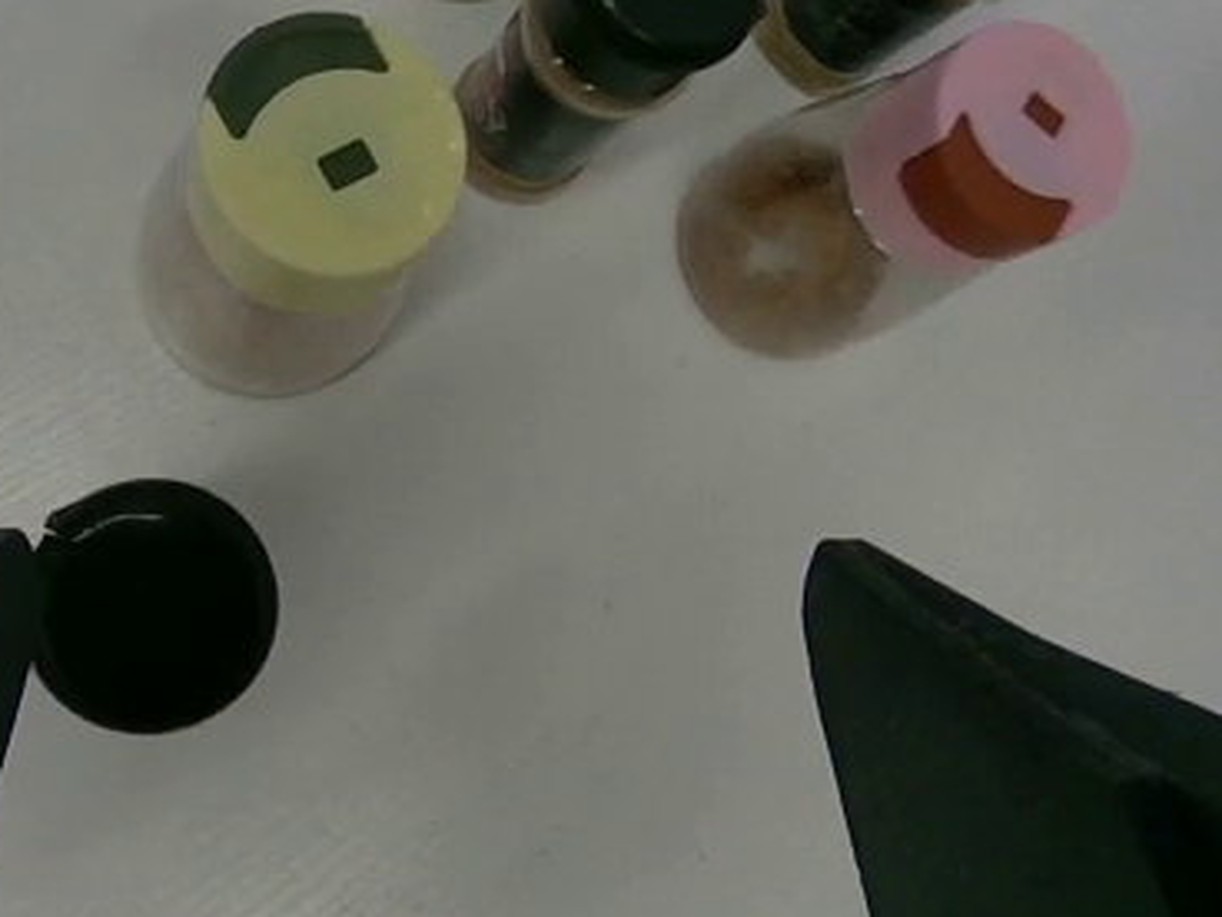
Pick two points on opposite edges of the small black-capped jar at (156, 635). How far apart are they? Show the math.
Physical size ≈ 4.0 cm
Edge pixels: (156, 480), (156, 732)
Size in pixels = 732 - 480 = 252 px
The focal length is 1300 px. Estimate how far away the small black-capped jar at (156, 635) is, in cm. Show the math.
Depth = focal length × physical size / size in pixels = 1300 × 4.0 / 252 = 20.6 cm
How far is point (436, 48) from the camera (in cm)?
33.8
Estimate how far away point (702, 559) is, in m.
0.342
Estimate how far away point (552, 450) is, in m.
0.334
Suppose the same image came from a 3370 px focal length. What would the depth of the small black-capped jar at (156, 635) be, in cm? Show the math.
Depth = focal length × physical size / size in pixels = 3370 × 4.0 / 252 = 53.5 cm
